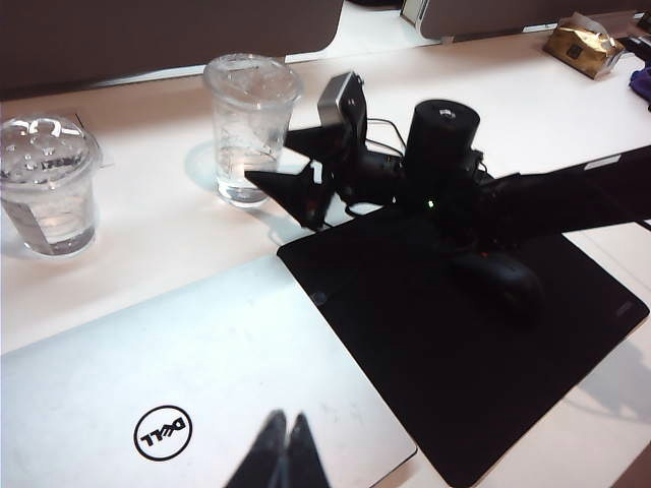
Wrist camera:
> The spot at (153, 111) and the spot at (574, 315): which one is nearer to the camera?
the spot at (574, 315)
> Along the viewing direction, how far away is the spot at (166, 434)?
around 341 millimetres
> What's the camera depth reading for the spot at (188, 456)?
around 334 millimetres
